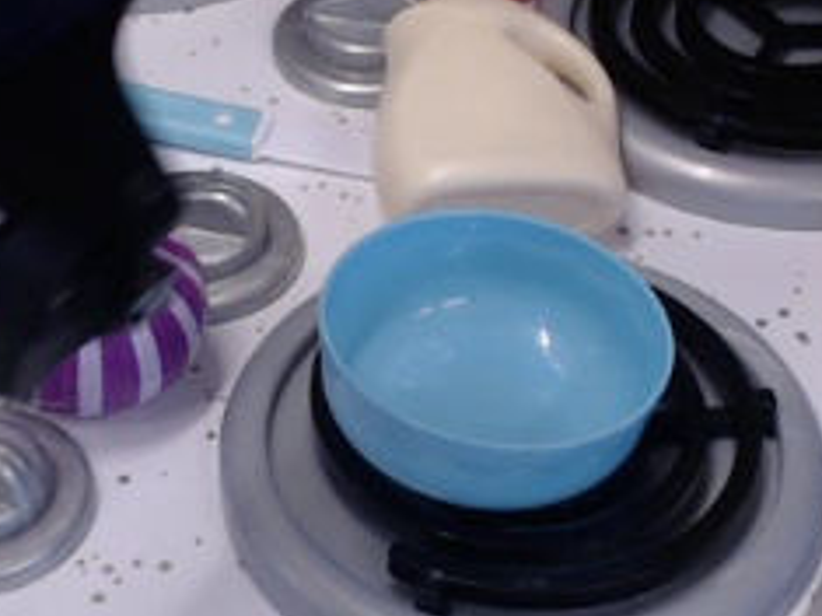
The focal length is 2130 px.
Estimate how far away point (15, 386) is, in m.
0.364
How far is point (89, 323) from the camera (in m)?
0.376
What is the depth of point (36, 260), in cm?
33.1
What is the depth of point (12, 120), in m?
0.325
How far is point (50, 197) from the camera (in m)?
0.332
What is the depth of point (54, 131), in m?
0.326
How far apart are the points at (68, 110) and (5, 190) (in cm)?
2.1
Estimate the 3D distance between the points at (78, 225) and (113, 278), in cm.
1.0
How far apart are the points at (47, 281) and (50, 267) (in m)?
0.003
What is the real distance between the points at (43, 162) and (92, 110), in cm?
1.3
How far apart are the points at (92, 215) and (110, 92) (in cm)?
1.9
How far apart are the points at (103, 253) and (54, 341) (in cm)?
1.9
